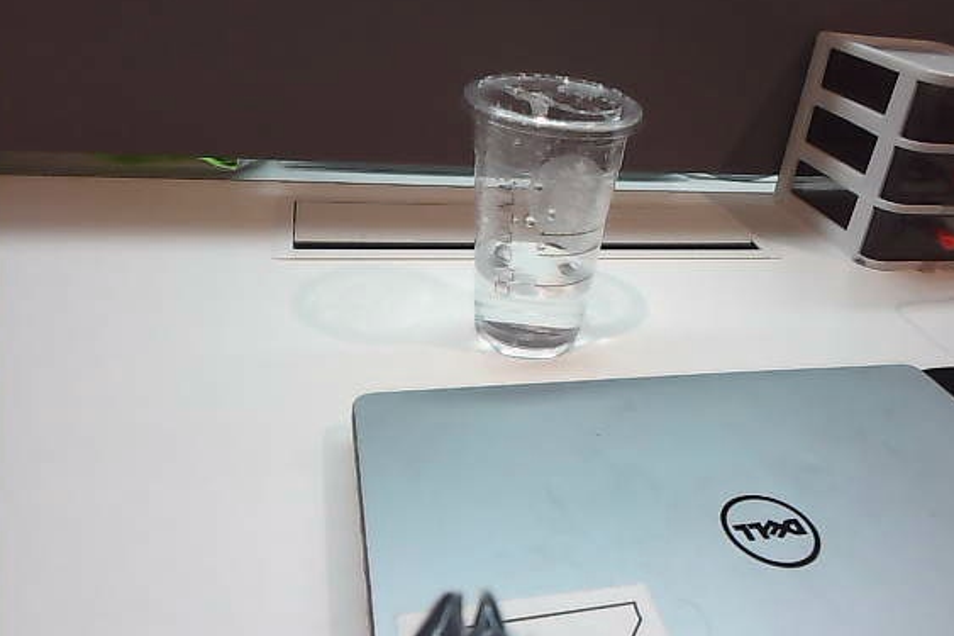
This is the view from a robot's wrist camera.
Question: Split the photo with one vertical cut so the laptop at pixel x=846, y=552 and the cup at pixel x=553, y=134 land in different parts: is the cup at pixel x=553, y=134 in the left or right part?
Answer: left

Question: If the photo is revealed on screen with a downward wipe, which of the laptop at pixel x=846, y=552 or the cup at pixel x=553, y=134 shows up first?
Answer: the cup

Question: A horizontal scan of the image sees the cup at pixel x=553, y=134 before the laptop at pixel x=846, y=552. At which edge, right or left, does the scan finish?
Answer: right

